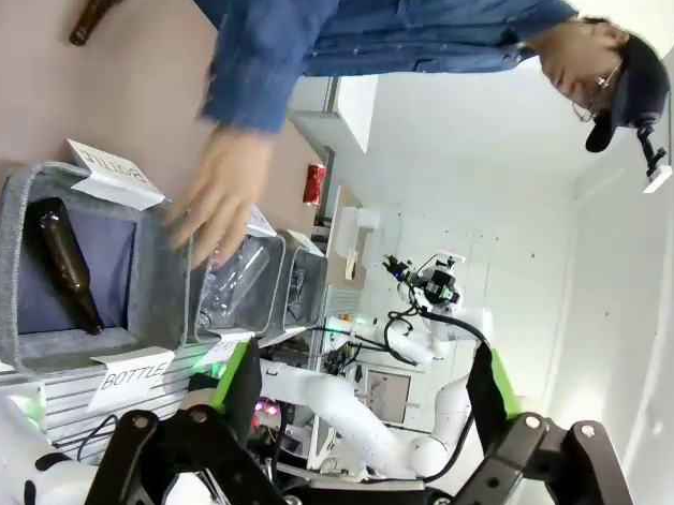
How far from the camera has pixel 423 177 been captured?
10.508ft

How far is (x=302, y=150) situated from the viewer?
118.1 cm

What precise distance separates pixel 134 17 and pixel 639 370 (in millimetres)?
2457

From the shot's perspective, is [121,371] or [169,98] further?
[169,98]

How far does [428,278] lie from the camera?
3.278 ft

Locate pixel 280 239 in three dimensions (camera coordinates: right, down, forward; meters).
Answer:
(-0.128, -0.030, 0.871)

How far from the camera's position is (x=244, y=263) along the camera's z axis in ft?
2.70

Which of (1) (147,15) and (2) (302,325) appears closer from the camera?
(1) (147,15)

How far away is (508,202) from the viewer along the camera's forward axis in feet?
9.69

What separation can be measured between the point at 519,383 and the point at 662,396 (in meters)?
1.49

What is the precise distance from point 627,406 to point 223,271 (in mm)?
2179

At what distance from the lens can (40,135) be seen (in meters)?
0.38

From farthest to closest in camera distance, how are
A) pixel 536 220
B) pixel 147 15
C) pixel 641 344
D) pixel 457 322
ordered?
pixel 536 220, pixel 641 344, pixel 457 322, pixel 147 15

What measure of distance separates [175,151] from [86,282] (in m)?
0.32

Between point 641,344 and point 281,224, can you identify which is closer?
point 281,224

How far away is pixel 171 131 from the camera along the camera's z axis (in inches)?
25.61

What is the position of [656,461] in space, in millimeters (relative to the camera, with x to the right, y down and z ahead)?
(1553, 991, 1205)

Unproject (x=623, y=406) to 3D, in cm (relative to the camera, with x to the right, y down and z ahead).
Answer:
(162.7, 85.6, 164.9)

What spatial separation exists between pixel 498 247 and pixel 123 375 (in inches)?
117.01

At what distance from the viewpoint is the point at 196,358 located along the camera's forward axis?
73.3 centimetres

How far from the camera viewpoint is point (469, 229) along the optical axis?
3.04 metres

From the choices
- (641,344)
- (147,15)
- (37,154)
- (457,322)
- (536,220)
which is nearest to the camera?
(37,154)

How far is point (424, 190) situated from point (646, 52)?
282.7 centimetres
